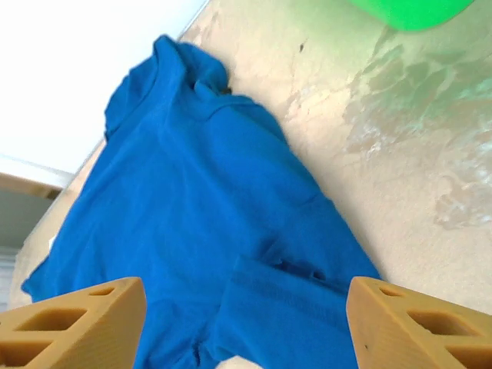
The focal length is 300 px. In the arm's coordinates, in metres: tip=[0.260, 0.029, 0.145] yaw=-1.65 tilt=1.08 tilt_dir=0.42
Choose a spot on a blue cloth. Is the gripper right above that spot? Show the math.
Blue cloth: pixel (198, 204)
Going straight down, the gripper lands at: (392, 305)
Error right in the picture ≈ -0.163 m
Error up in the picture ≈ 0.098 m
Picture right, in the arm's axes = (cos(yaw), sin(yaw)) = (cos(-1.65), sin(-1.65)) = (-0.079, -0.997)
Picture up, in the arm's axes = (-sin(yaw), cos(yaw)) = (0.997, -0.079)
Move = error right × picture right + error up × picture up = -0.163 × (-0.079, -0.997) + 0.098 × (0.997, -0.079) = (0.111, 0.155) m
Goal = tip + move = (0.260, 0.029) + (0.111, 0.155) = (0.371, 0.184) m
Distance to move = √(0.111² + 0.155²) = 0.191 m
Lined up (within 0.02 m)? 0.191 ≥ 0.02, so no
